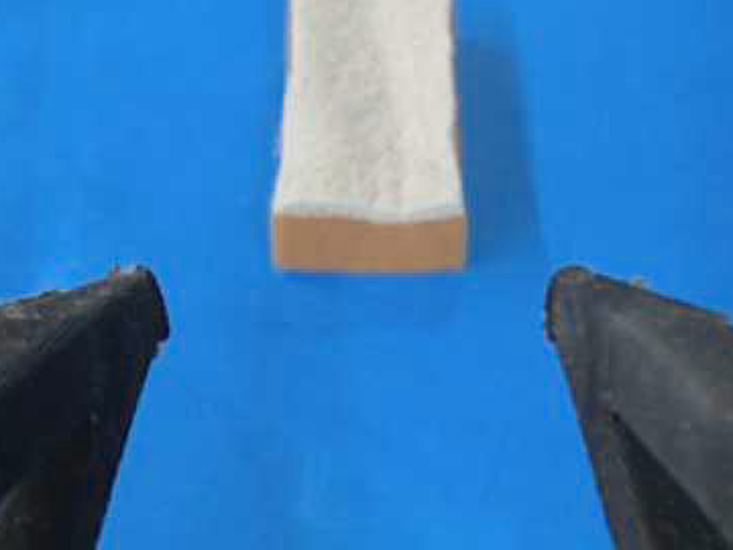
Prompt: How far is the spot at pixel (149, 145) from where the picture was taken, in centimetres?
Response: 44.0 cm

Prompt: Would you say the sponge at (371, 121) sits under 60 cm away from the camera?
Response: Yes

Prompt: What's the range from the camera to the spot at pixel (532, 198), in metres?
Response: 0.418 m

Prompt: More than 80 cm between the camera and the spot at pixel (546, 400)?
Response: No

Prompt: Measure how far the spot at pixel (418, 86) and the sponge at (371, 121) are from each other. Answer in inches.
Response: 0.9 in

